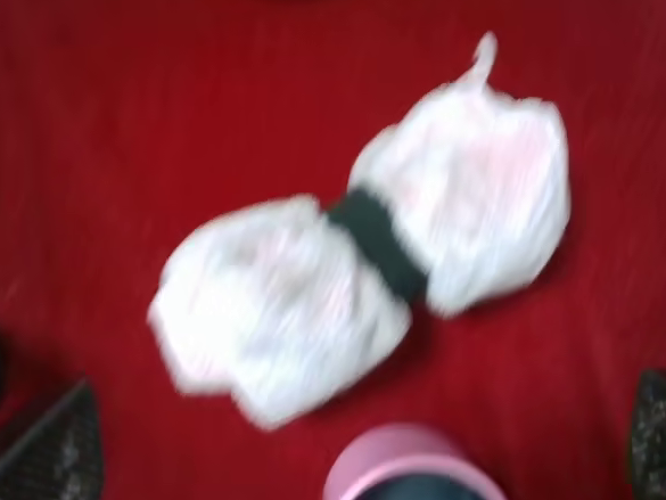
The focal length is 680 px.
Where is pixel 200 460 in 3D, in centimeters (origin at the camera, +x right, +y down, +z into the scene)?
(-6.8, 10.8, 35.5)

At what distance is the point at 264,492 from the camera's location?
0.36 metres

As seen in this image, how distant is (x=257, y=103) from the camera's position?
33.8 centimetres

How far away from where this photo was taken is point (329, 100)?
343 mm

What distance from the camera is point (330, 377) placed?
276mm

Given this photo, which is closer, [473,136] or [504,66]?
[473,136]

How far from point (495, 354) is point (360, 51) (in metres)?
0.17

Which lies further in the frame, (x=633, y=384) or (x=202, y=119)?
(x=633, y=384)

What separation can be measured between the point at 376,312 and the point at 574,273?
0.481 ft

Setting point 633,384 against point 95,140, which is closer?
point 95,140

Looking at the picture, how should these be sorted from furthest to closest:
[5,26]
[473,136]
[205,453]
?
[205,453], [5,26], [473,136]

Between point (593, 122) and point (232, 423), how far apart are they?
0.24m

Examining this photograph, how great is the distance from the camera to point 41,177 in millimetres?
330

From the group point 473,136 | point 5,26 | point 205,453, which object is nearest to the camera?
point 473,136

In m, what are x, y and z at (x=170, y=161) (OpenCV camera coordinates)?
(-0.079, -0.043, 0.336)

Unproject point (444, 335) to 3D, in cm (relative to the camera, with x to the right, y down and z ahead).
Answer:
(5.9, 4.5, 36.2)

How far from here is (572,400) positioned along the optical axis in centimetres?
37.3

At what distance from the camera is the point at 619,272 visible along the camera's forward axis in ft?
1.21

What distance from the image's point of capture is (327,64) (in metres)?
0.34

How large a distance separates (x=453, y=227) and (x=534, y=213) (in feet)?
0.11

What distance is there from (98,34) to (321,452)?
0.23m

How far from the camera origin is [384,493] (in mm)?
363

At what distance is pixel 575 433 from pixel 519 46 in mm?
208
